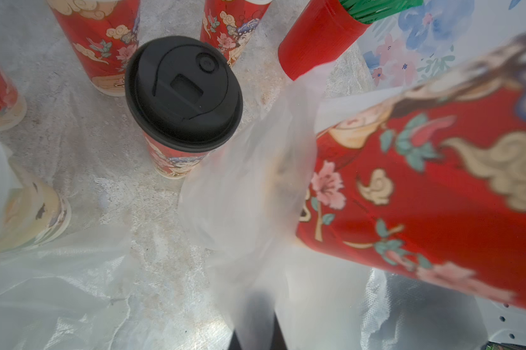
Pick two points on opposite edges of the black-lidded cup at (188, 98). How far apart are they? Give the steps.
Real span: about 8.0 cm
Opposite edges: (137, 121), (236, 78)
Apparent span = sqrt((236 - 137)^2 + (121 - 78)^2) = 108 px
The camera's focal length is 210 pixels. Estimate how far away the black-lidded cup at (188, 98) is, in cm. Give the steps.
Distance = focal length * real span / apparent span = 210 * 8.0 / 108 = 15.6 cm
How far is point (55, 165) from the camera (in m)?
0.252
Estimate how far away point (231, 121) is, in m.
0.174
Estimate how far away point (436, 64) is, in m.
0.519
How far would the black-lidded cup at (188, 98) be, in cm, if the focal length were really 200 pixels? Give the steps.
Distance = focal length * real span / apparent span = 200 * 8.0 / 108 = 14.8 cm
